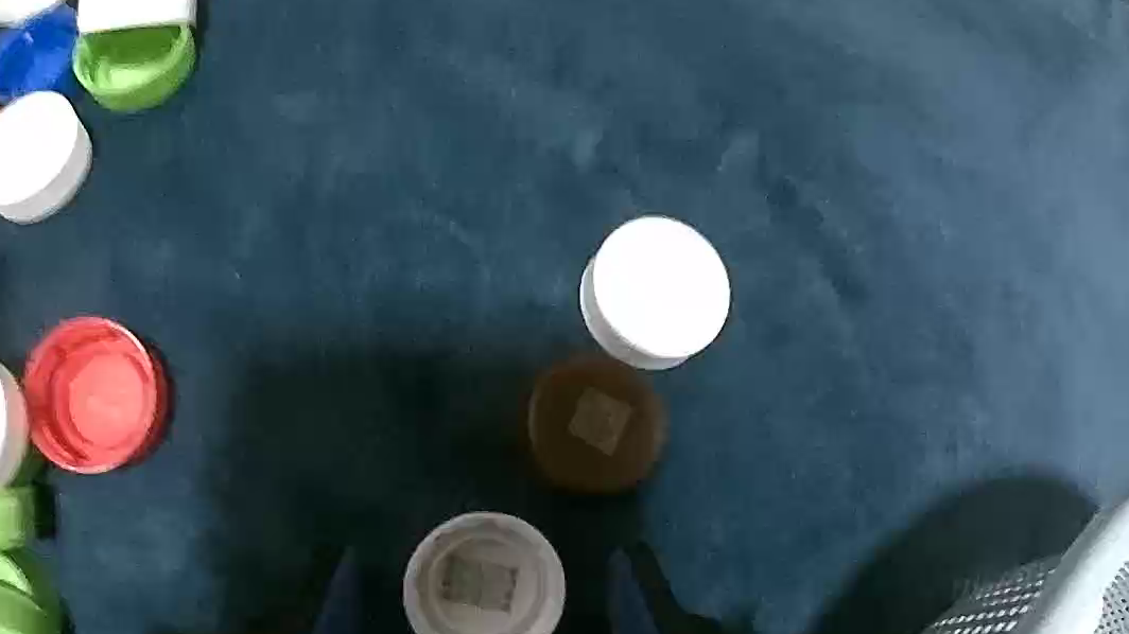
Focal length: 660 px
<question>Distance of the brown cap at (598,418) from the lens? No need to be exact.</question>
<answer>Looks like 12 cm.</answer>
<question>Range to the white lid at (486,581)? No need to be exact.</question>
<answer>Approximately 11 cm.</answer>
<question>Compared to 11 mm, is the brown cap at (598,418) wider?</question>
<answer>yes</answer>
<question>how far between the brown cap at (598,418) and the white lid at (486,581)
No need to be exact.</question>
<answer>Best guess: 4 cm.</answer>
